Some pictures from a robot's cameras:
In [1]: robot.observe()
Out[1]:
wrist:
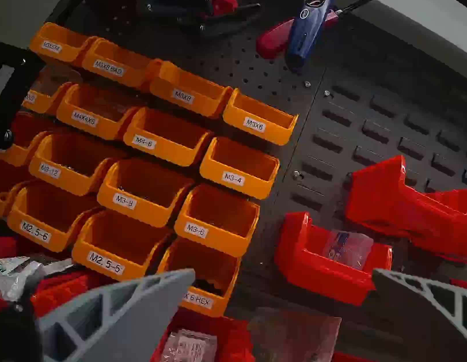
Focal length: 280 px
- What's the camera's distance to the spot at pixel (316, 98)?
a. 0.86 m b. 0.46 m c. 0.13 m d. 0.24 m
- b.
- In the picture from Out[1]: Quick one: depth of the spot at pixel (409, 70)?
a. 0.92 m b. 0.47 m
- b.
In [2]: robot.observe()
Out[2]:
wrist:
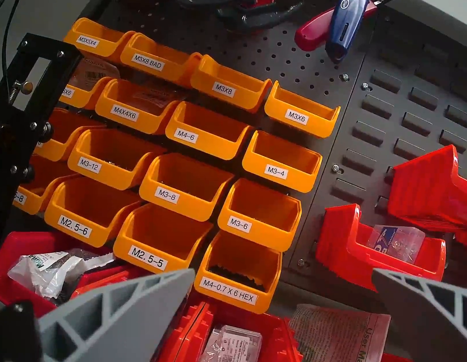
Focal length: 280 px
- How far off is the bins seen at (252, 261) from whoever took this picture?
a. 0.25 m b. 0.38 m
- b.
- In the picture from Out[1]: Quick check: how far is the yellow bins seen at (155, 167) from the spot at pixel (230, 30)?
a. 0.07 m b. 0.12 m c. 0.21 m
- c.
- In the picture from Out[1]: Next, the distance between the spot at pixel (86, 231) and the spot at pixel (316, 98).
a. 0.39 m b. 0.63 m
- a.
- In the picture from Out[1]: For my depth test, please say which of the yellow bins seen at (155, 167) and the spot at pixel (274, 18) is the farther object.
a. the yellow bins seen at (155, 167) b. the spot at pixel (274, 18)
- b.
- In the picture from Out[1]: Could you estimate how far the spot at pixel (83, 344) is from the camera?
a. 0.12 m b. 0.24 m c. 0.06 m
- c.
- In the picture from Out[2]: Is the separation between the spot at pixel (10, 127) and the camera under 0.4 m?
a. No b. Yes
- b.
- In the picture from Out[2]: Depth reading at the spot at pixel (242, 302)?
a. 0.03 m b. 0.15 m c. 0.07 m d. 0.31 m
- d.
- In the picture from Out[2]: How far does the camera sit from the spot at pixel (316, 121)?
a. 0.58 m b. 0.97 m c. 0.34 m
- c.
